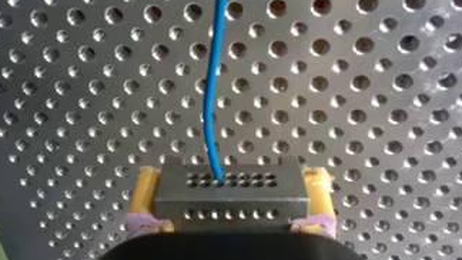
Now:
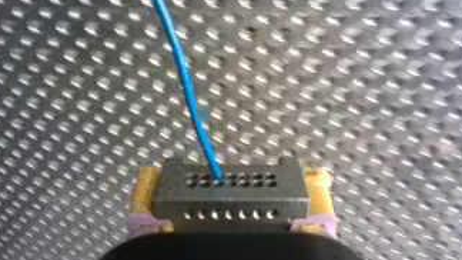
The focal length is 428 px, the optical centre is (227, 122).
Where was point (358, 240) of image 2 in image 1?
out of view
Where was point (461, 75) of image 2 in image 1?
out of view
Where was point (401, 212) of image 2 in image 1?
out of view
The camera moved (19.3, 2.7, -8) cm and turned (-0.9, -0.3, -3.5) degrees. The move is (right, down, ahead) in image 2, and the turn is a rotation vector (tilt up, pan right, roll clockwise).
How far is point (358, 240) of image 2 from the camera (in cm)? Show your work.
Same point in image 1: out of view, so can't triangulate
Estimated depth ≈ 34.2 cm
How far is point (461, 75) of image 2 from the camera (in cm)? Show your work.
Same point in image 1: out of view, so can't triangulate
Estimated depth ≈ 25.1 cm
